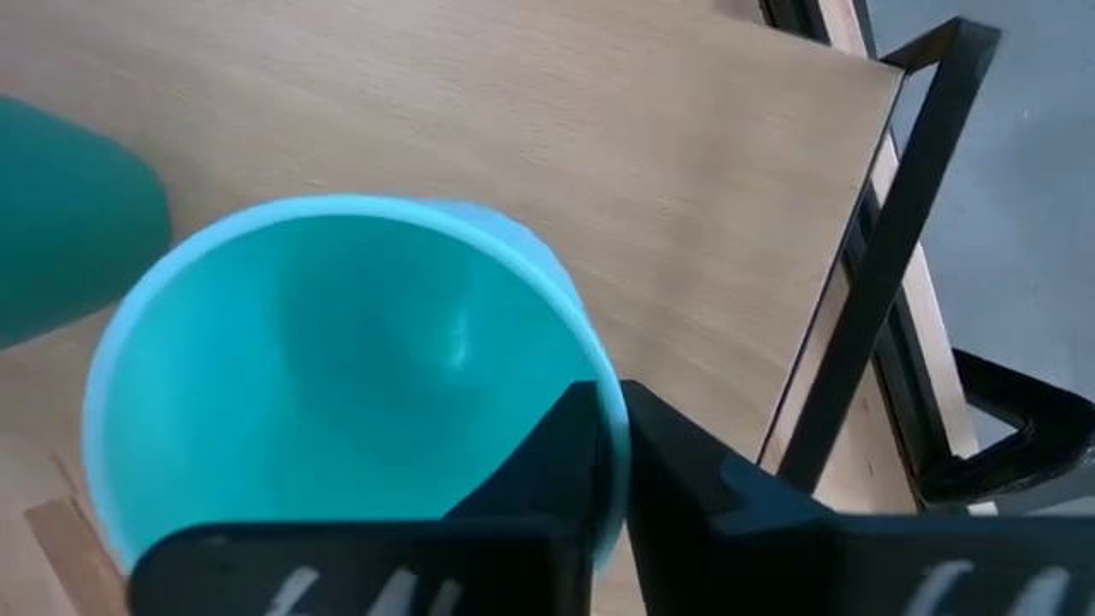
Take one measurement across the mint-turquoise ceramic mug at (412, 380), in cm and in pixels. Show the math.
Actual size ≈ 8.3 cm
Edge pixels: (87, 385), (615, 377)
Size in pixels = √((615 − 87)² + (385 − 377)²) = 528 px
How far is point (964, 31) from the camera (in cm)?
13.0
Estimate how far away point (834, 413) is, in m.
0.145
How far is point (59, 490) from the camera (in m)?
0.362
